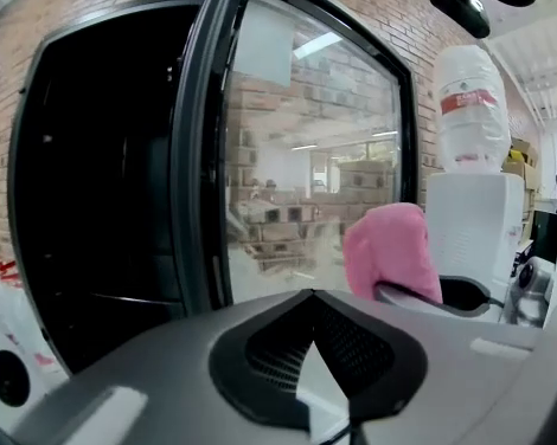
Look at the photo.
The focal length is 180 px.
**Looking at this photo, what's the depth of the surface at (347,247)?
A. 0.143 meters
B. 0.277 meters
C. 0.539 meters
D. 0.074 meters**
A.

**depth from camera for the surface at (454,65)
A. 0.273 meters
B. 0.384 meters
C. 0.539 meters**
A.

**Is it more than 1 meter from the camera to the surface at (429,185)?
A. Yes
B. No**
B.

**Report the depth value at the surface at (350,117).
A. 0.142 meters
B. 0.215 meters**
B.

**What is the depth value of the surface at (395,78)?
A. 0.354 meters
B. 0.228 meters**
B.

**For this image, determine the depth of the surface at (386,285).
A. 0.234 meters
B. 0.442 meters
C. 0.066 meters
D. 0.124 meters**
D.

